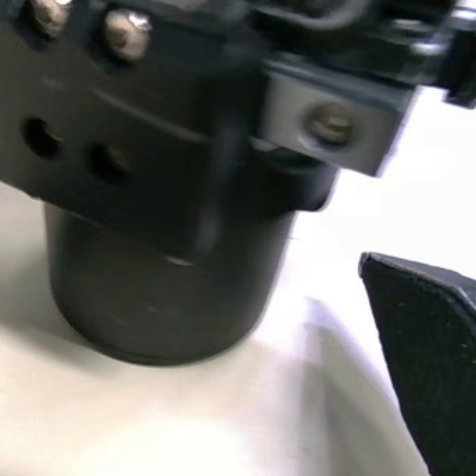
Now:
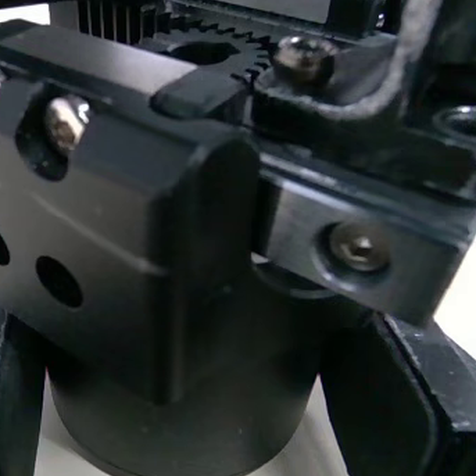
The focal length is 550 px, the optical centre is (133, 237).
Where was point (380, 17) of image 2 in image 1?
out of view
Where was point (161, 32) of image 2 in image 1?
out of view
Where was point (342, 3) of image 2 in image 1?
out of view
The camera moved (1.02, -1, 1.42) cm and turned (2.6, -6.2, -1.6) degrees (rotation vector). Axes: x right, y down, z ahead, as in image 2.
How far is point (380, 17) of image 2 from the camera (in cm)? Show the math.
Match in image 1: out of view, so can't triangulate
Depth: about 6.4 cm
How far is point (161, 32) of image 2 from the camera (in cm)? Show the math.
Match in image 1: out of view, so can't triangulate
Depth: about 6.9 cm
